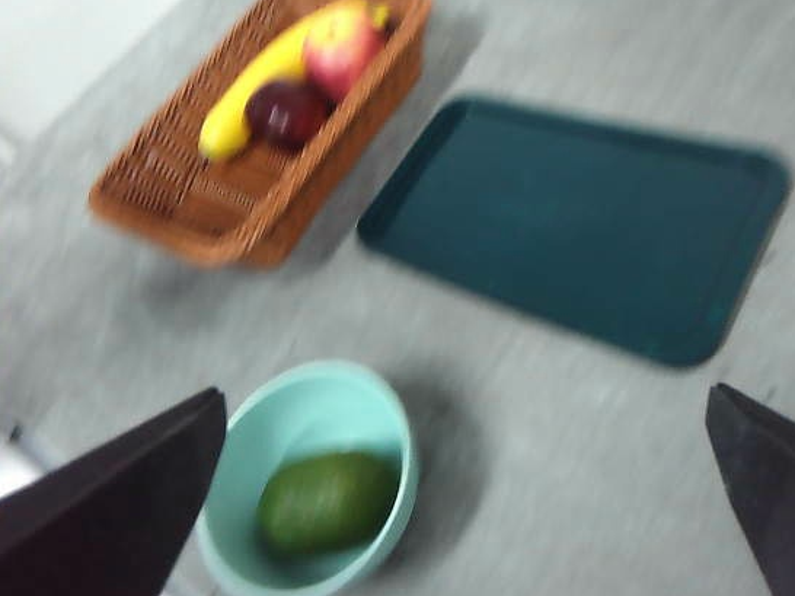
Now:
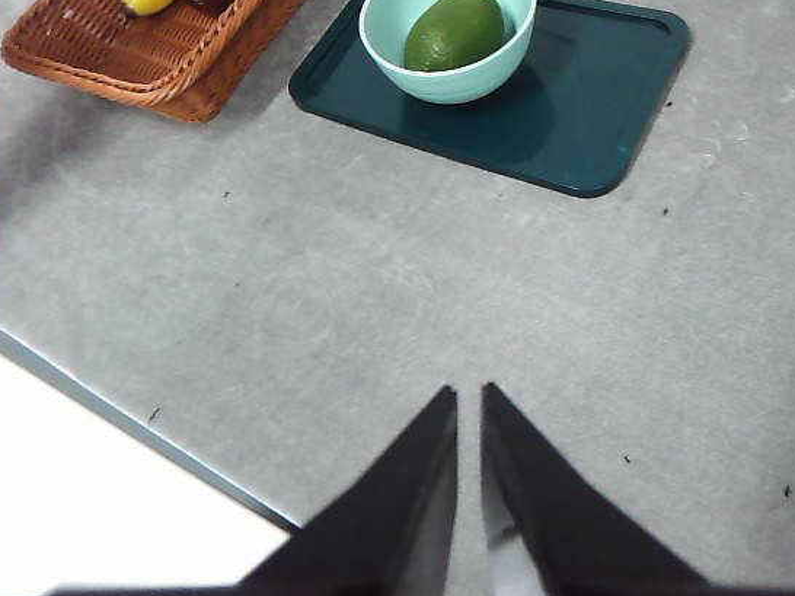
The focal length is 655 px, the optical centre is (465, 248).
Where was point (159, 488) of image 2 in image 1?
out of view
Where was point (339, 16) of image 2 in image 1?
[411, 151]
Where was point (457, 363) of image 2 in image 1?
[526, 575]
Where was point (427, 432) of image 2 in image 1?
on the gripper
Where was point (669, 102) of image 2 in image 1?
[770, 254]
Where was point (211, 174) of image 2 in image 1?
[278, 323]
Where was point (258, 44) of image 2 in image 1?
[329, 184]
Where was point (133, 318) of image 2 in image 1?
hidden
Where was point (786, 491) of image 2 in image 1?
out of view
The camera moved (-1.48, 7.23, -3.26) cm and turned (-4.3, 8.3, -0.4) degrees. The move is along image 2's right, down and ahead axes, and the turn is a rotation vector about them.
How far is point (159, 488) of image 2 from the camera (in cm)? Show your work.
Same point in image 1: out of view, so can't triangulate
Depth by eye ≈ 37.0 cm
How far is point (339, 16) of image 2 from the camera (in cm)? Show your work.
Same point in image 1: (411, 151)
Lens distortion: small
Without the rotation = (411, 151) rotated by (4.3, -8.3, 0.4) degrees = (313, 96)
Shift in y = 96 - 16 = 80 px
Pixels from centre = 96 - 248 = -152 px
Depth = (focal length × move down - pixels from centre × move ahead) / shift = (655 × 7.23 - (-152) × (-3.26)) / 80 = (4735.65 - 495.52) / 80 = 4240.13 / 80 = 53.0 cm
